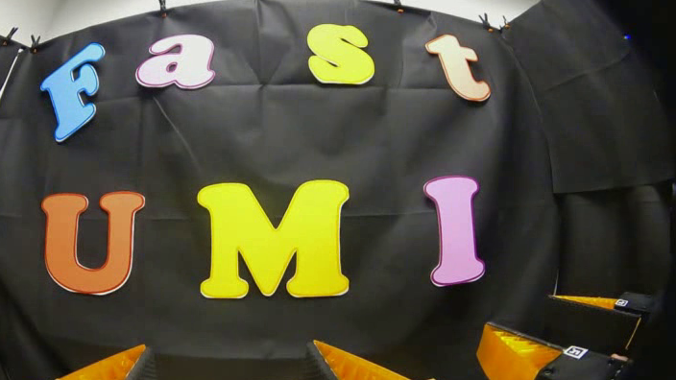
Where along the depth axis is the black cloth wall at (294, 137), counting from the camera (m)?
0.741 m
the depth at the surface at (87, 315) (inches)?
19.2 in
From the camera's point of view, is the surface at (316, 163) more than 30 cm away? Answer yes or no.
yes
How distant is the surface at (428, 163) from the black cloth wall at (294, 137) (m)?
0.363 m
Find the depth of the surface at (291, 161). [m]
0.728 m
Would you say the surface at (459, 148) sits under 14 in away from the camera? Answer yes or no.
no
